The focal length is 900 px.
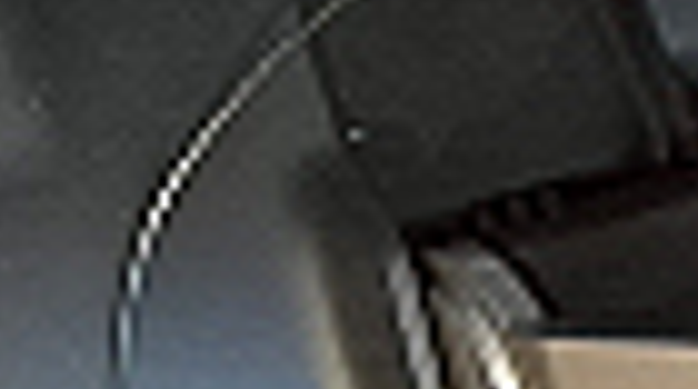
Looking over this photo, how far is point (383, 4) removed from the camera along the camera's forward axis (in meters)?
0.496

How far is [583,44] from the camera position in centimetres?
52.2

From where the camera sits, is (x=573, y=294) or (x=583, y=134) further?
(x=583, y=134)

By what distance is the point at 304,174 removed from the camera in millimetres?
432

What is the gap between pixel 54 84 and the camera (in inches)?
15.97

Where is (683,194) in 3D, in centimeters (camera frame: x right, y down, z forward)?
(15.0, -0.1, 41.7)

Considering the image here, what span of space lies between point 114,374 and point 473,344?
15.6 cm

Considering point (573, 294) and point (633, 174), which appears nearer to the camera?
point (573, 294)

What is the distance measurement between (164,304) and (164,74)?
10.8 centimetres

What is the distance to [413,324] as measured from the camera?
396mm

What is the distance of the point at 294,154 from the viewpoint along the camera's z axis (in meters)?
0.432

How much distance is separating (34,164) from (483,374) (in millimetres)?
216

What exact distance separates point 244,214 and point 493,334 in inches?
5.10

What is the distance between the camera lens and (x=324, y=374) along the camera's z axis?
41.7 centimetres

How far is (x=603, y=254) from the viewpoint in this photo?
382mm

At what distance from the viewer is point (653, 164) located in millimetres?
514

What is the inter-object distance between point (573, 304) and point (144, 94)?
0.212 m

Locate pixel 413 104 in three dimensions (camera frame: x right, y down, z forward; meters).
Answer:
(0.034, -0.049, 0.485)

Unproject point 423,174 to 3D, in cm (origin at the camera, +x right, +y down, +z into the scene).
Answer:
(3.9, -1.1, 47.6)

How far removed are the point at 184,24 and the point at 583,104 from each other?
0.750ft
